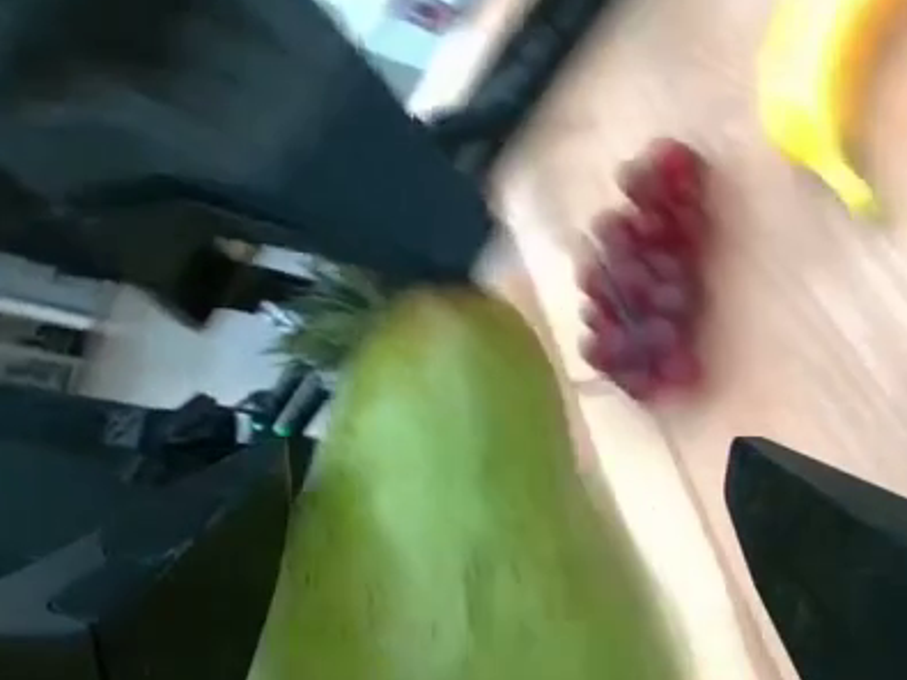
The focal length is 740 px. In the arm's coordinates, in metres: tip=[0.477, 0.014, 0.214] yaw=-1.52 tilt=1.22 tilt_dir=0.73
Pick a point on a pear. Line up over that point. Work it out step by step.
Pear: at (467, 543)
Going straight down, the gripper lands at: (506, 466)
Offset right in the image: about -0.001 m
Offset up in the image: about -0.011 m
Image right, in the arm's axes = (cos(yaw), sin(yaw)) = (cos(-1.52), sin(-1.52)) = (0.051, -0.999)
Image up, in the arm's axes = (-sin(yaw), cos(yaw)) = (0.999, 0.051)
Move = offset right * image right + offset up * image up = -0.001 * (0.051, -0.999) + (-0.011) * (0.999, 0.051) = (-0.011, 0.000) m
New position = tip + move = (0.477, 0.014) + (-0.011, 0.000) = (0.466, 0.014) m
Distance to move = sqrt((-0.011)^2 + 0.000^2) = 0.011 m
Already lined up (within 0.02 m)? 0.011 < 0.02, so yes
